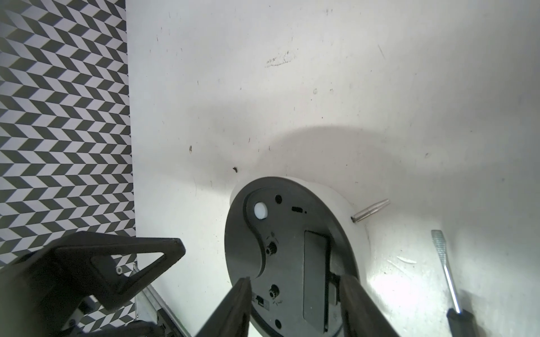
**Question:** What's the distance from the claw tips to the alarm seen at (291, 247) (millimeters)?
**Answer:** Approx. 26 millimeters.

